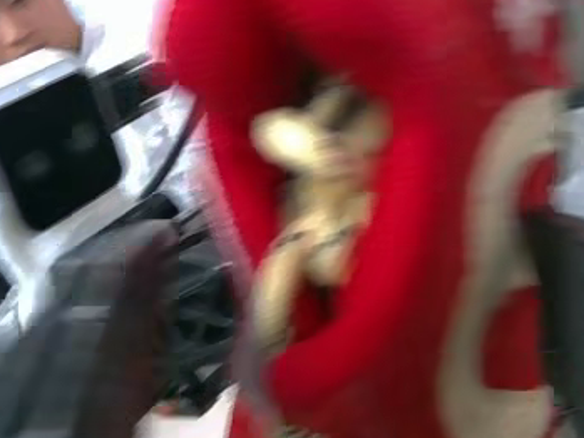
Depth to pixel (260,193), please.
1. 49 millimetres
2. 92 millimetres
2.

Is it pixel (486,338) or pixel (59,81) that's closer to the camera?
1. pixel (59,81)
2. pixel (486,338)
2.

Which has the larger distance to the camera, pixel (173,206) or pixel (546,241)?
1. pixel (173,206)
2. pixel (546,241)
1.

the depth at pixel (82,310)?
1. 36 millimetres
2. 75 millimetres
2.

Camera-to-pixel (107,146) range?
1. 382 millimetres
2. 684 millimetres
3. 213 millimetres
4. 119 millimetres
3.

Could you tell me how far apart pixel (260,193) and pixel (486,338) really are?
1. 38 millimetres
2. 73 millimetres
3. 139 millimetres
1.

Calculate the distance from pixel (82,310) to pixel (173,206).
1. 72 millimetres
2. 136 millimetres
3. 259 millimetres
2.

